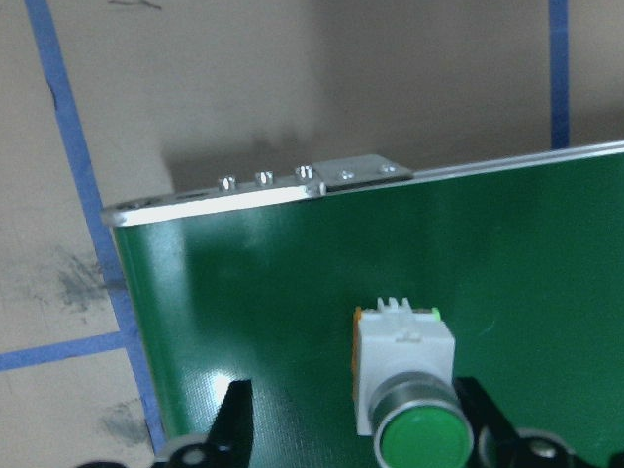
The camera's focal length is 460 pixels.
So how far away from us is the spot at (571,337) in this picture?
=> Approximately 19.4 centimeters
Which is closer to the camera if you compare the spot at (408,422) and the spot at (144,231)?
=> The spot at (408,422)
The spot at (234,206) or the spot at (325,26), farther from camera?
=> The spot at (325,26)
Which is at a greater distance from the camera, the spot at (436,149) or the spot at (279,298)?
=> The spot at (436,149)
